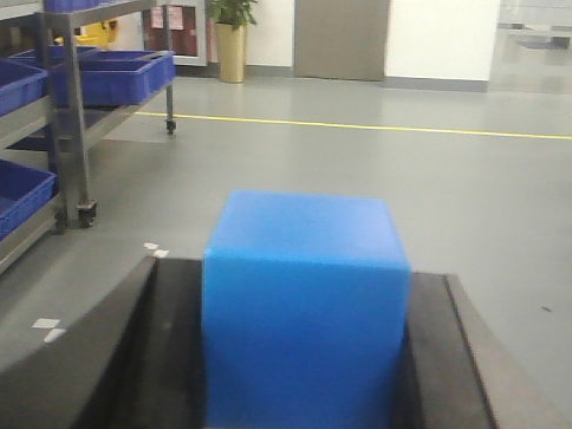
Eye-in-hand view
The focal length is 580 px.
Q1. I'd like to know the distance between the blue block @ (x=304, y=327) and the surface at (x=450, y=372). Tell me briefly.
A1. Taking depth into account, the blue block @ (x=304, y=327) and the surface at (x=450, y=372) are 0.02 metres apart.

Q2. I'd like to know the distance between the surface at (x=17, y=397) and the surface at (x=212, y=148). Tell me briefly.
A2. Taking depth into account, the surface at (x=17, y=397) and the surface at (x=212, y=148) are 3.51 metres apart.

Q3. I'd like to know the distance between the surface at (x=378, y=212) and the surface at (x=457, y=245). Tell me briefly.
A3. Taking depth into account, the surface at (x=378, y=212) and the surface at (x=457, y=245) are 2.41 metres apart.

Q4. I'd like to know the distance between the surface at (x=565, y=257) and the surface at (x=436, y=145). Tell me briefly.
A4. Taking depth into account, the surface at (x=565, y=257) and the surface at (x=436, y=145) are 1.43 metres apart.

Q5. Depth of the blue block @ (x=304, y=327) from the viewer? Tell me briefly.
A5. The z-distance from the camera to the blue block @ (x=304, y=327) is 0.09 metres.

